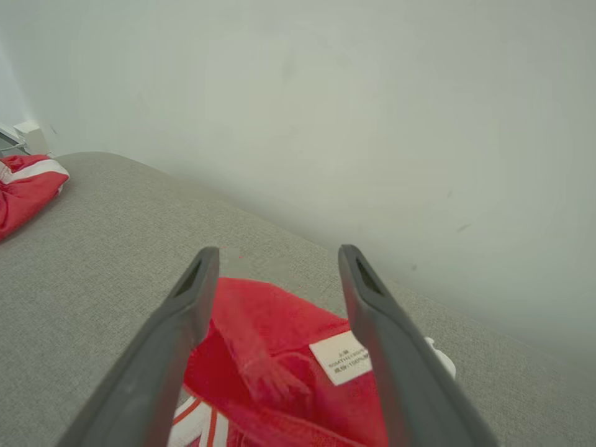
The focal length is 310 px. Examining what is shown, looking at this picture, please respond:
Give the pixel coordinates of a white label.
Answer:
(343,359)

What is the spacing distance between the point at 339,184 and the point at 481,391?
0.880 ft

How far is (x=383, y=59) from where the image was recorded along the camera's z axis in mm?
316

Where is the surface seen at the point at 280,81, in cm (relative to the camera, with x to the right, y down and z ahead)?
(-2.1, -17.6, 37.6)

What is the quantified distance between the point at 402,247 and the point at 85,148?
27.20 inches

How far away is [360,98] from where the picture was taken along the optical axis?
34.5 centimetres

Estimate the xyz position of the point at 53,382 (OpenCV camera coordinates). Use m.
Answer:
(-0.168, 0.109, 0.199)

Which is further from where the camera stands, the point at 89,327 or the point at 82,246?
the point at 82,246

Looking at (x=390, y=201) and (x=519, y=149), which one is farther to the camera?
(x=390, y=201)

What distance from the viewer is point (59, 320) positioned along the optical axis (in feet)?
0.77

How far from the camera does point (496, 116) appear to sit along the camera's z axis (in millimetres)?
297

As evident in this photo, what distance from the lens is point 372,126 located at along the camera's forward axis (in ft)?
1.17

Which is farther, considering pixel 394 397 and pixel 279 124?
pixel 279 124

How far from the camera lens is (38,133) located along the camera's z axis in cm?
72.3

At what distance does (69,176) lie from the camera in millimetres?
403

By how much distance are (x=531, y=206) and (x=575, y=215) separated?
4.0 centimetres

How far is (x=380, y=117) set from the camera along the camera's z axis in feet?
1.14

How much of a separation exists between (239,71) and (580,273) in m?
0.47
